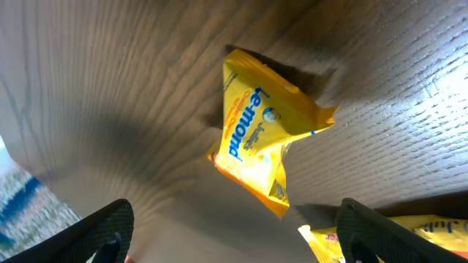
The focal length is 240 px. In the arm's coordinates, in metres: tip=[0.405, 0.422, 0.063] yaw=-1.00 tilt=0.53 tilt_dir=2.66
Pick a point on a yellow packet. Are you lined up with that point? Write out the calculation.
Yellow packet: at (273, 116)
Spot straight below the gripper: (259, 168)
Error right in the image ≈ 0.001 m
Error up in the image ≈ 0.023 m
Image right, in the arm's axes = (cos(yaw), sin(yaw)) = (cos(-1.00), sin(-1.00)) = (0.540, -0.841)
Image up, in the arm's axes = (-sin(yaw), cos(yaw)) = (0.841, 0.540)
Move = error right · image right + error up · image up = 0.001 · (0.540, -0.841) + 0.023 · (0.841, 0.540) = (0.020, 0.012) m
Target = tip + move = (0.405, 0.422) + (0.020, 0.012) = (0.425, 0.434) m
Distance to move = √(0.020² + 0.012²) = 0.023 m
Lined up (within 0.02 m)? 0.023 ≥ 0.02, so no
